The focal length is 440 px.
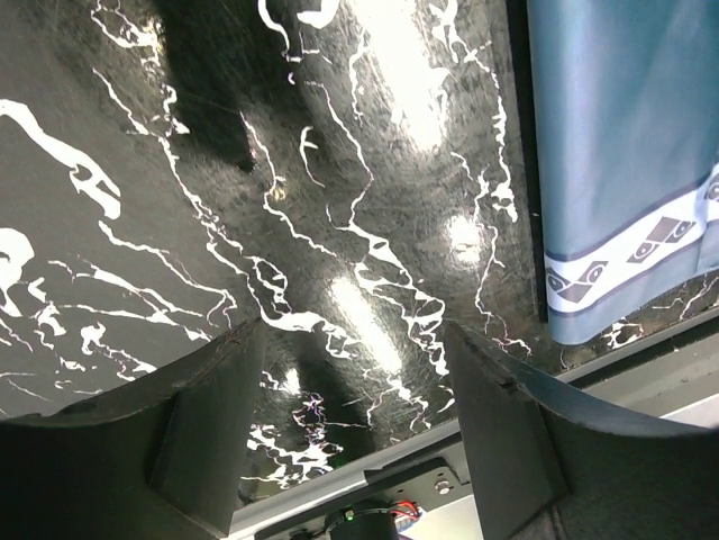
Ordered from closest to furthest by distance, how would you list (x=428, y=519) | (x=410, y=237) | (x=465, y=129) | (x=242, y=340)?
(x=242, y=340) < (x=465, y=129) < (x=410, y=237) < (x=428, y=519)

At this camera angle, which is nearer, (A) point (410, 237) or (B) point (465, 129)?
(B) point (465, 129)

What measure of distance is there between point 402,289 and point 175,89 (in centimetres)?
14.7

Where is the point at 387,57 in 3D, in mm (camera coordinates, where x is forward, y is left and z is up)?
(163, -10, 81)

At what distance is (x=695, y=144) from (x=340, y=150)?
0.547 feet

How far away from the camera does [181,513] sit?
0.08 meters

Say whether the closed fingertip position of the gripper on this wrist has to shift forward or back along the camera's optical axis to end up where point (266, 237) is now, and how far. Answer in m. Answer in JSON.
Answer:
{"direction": "forward", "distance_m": 0.055}

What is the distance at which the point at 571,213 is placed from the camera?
0.21 meters

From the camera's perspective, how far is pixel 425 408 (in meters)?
0.34

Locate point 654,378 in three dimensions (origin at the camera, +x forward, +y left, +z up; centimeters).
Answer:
(38.4, -26.0, -9.2)

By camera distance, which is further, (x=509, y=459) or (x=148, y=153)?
(x=148, y=153)

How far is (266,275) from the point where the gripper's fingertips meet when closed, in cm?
8.4

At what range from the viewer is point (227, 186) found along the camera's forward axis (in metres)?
0.18

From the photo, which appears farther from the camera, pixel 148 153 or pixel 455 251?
pixel 455 251

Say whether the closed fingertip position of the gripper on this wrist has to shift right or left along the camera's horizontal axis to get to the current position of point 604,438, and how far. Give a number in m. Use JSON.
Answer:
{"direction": "right", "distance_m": 0.033}

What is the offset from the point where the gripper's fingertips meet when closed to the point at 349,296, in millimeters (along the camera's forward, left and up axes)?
(91, 4, 7)

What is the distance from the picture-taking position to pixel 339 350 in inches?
10.57

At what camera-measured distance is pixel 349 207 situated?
20.3cm

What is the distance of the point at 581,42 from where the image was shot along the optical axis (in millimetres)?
158

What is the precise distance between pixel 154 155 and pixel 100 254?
55 mm

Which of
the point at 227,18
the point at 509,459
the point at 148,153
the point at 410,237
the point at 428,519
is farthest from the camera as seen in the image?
the point at 428,519

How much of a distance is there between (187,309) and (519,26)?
19.5 cm

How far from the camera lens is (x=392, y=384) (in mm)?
305

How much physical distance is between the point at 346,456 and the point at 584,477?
32.5 cm

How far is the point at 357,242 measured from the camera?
21.7 centimetres

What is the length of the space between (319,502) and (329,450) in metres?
0.09

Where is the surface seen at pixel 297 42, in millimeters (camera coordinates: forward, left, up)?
(153, 23, 82)
